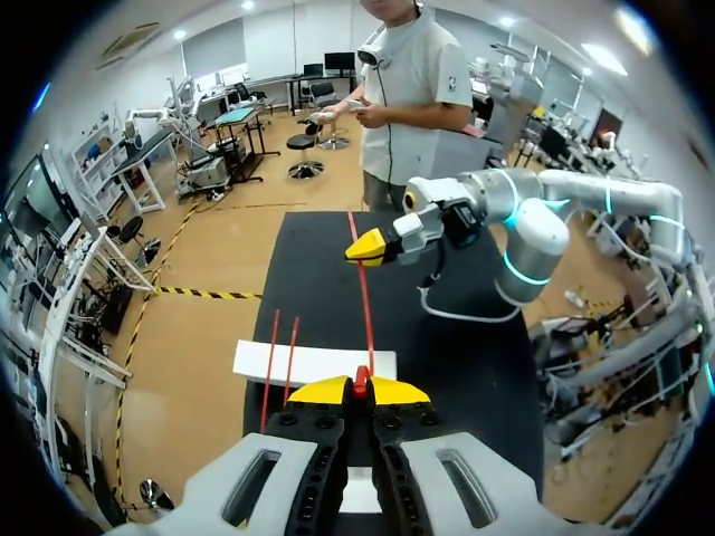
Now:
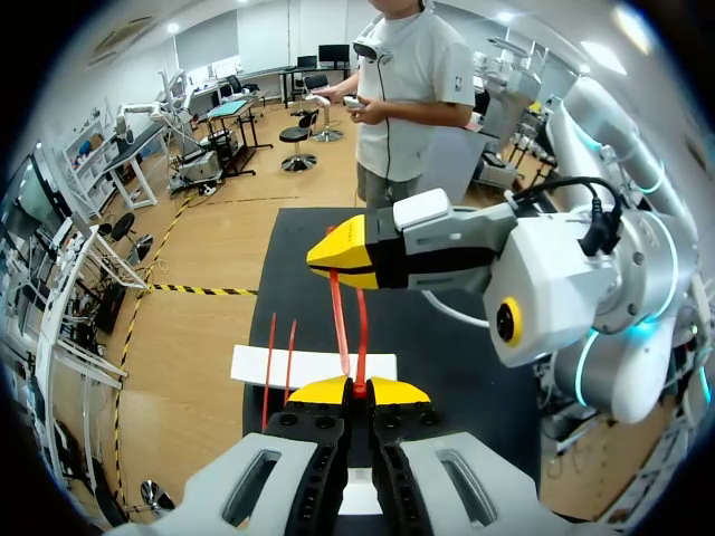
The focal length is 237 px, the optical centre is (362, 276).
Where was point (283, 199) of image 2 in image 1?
[290, 205]
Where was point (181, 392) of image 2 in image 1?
[185, 393]
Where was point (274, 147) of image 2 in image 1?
[281, 155]
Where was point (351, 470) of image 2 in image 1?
[351, 470]
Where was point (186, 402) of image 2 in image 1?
[189, 403]
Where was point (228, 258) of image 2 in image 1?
[235, 262]
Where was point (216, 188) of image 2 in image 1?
[224, 194]
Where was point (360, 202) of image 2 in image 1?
[365, 207]
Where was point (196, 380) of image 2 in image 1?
[200, 381]
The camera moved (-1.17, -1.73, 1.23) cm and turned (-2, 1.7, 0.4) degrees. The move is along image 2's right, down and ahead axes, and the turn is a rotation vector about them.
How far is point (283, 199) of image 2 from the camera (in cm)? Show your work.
In image 1: (290, 205)
Lens distortion: too large to triangulate
Depth by eye ≈ 186.0 cm
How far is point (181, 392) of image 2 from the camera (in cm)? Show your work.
In image 1: (185, 393)
Lens distortion: too large to triangulate
Depth by eye ≈ 97.6 cm
